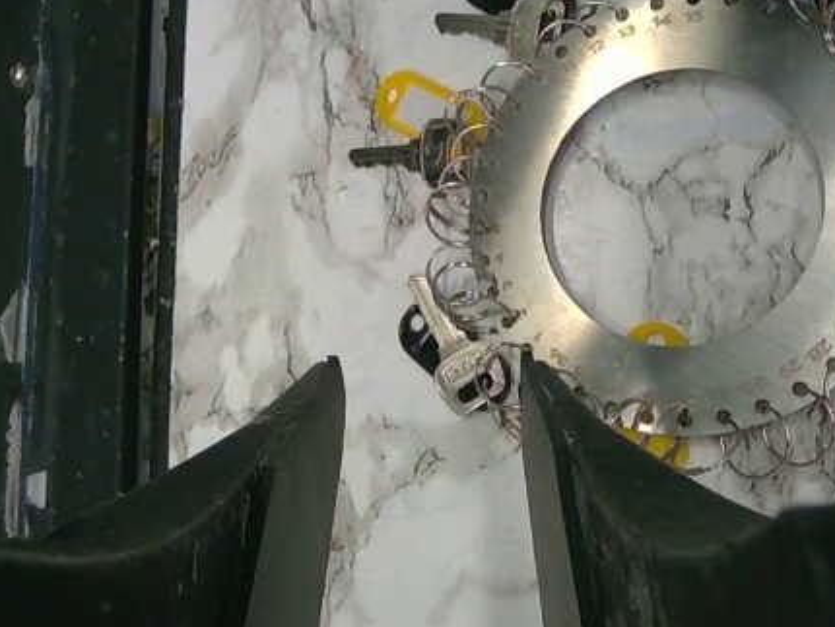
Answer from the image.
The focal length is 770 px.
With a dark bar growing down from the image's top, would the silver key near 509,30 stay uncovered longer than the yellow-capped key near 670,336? no
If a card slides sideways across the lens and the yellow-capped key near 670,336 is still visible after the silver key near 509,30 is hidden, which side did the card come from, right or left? left
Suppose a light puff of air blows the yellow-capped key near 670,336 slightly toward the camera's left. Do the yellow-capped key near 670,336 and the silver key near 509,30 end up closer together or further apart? closer together
